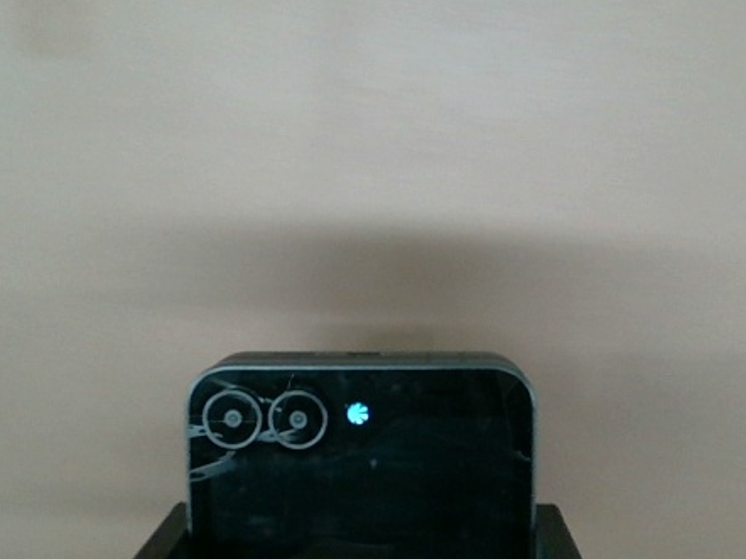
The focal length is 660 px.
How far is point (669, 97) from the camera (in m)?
0.218
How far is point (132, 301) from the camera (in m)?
0.236
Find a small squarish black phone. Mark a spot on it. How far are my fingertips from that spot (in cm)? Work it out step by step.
Where the fingertips would meet: pixel (365, 528), depth ≈ 16.4 cm
Small squarish black phone: pixel (362, 483), depth ≈ 12.9 cm
Ahead = object depth − fingertip depth = 12.9 − 16.4 = -3.5 cm
Right of the fingertips ≈ 0.1 cm
Down from the fingertips ≈ -2.2 cm
Straight-line distance = √(ahead² + right² + down²) = √((-3.5)² + 0.1² + (-2.2)²) = 4.1 cm
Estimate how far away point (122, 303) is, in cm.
23.6
